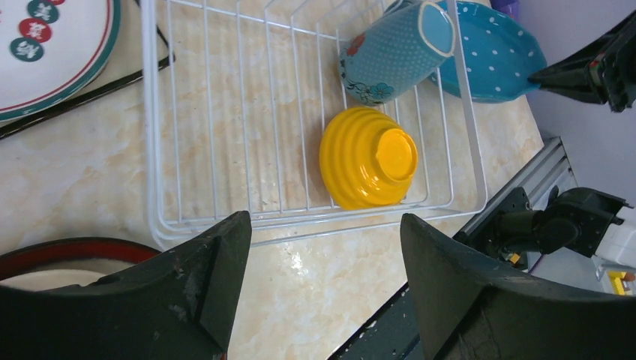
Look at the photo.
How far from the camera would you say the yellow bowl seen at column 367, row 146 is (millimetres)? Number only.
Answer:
318
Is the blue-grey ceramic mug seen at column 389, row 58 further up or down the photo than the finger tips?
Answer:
up
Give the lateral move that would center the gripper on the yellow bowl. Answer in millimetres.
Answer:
43 to the right
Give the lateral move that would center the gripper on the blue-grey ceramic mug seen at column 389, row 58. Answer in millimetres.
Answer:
63 to the right
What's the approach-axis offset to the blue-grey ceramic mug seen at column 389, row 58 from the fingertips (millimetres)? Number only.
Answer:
209
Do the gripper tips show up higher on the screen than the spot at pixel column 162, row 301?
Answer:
yes
